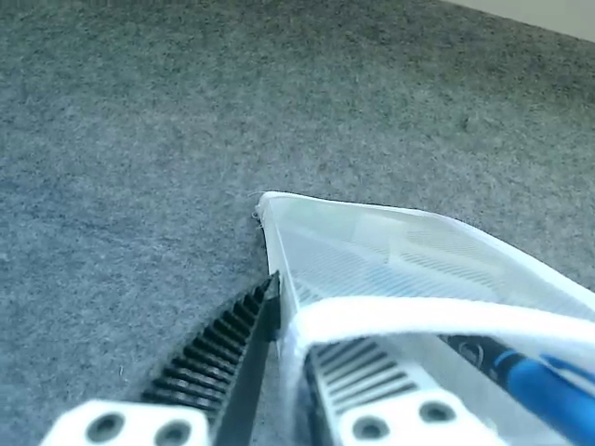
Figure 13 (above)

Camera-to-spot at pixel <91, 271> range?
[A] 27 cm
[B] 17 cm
A
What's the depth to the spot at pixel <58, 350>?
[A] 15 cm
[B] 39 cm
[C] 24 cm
C
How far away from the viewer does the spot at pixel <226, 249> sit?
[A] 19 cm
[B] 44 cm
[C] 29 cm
C
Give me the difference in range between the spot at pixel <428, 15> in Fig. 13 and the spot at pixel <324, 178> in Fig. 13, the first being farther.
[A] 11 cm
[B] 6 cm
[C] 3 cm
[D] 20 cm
A
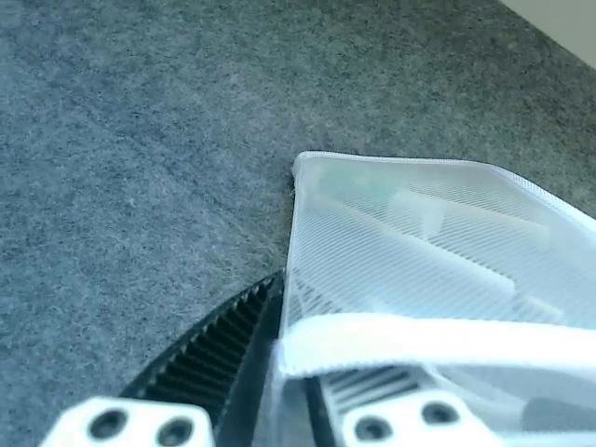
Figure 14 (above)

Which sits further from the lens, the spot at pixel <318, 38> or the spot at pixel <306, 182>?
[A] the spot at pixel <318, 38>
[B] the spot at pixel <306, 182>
A
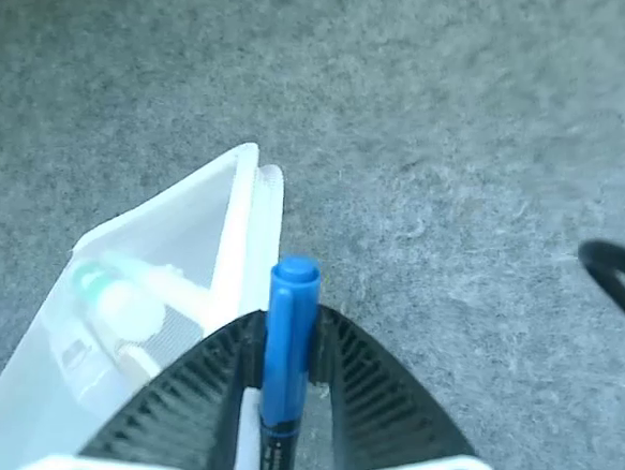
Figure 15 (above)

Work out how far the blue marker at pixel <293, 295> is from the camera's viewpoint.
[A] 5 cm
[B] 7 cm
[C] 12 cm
C
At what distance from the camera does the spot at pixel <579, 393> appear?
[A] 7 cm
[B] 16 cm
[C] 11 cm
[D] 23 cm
D
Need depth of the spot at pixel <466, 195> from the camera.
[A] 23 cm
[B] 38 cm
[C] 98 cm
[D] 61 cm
A
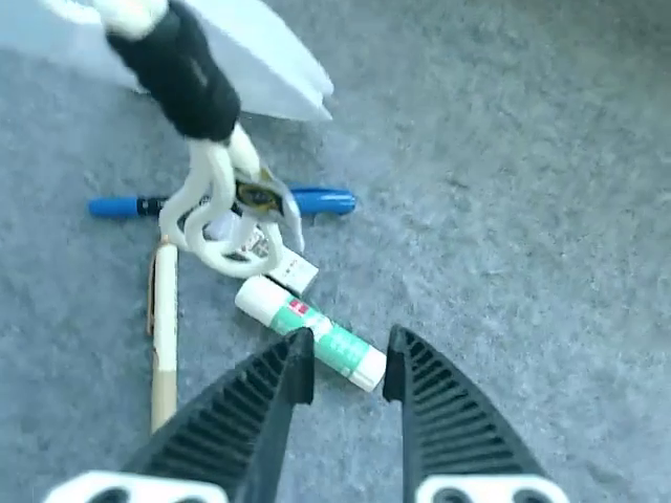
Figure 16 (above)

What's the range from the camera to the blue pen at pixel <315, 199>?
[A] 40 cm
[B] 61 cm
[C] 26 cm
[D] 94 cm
C
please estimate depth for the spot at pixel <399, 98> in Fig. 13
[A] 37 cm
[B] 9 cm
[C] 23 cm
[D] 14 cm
A
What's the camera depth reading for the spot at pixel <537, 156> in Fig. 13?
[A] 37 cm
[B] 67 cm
A
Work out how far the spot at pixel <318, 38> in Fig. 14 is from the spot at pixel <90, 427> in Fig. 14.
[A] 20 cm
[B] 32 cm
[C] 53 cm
B
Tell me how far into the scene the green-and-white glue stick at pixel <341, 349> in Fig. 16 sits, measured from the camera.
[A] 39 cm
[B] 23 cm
B
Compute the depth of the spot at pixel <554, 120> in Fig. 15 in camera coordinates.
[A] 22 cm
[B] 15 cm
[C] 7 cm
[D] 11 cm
A
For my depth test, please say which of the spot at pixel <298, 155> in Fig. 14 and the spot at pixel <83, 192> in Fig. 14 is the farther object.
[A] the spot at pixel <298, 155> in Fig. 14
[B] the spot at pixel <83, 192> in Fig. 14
A
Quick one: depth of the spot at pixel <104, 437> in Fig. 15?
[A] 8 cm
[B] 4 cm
A
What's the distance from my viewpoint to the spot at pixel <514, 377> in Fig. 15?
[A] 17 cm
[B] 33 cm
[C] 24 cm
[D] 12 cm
C
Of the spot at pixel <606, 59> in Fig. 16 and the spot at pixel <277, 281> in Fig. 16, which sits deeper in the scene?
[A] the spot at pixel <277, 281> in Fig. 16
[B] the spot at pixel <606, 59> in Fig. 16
B
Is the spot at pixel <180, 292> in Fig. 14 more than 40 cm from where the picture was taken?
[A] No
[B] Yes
A
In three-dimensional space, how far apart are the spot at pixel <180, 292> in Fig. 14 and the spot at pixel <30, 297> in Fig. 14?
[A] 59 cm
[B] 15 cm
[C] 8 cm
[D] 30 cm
C
